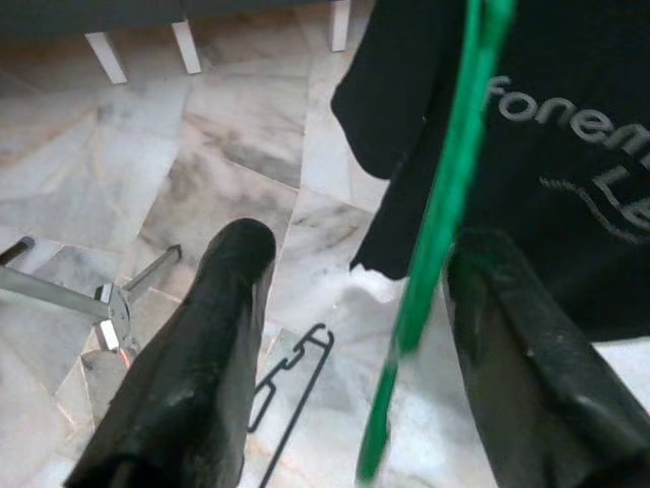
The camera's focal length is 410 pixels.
1. how far is point (x=490, y=230) from point (x=180, y=246) in real life
Give it in cm. Tell me briefly.
Between point (x=180, y=246) and point (x=490, y=230), the distance is 83.7 centimeters.
2. Point (x=101, y=393) and point (x=158, y=472): which one is nearer to the camera? Tell me briefly.
From the camera's viewpoint, the closer of point (x=101, y=393) and point (x=158, y=472) is point (x=158, y=472).
3. I'd like the distance from the camera to point (x=607, y=372). Give it in cm. Tell me briefly.
Along the camera's viewing axis, point (x=607, y=372) is 6.2 centimeters out.
4. Depth to point (x=180, y=246), please. Give it in cm. Tell me briefly.
Measured from the camera, point (x=180, y=246) is 85.4 centimeters away.
5. Taking 50 centimeters as the threshold, is point (x=130, y=137) beyond it from the camera? True or false?
True.
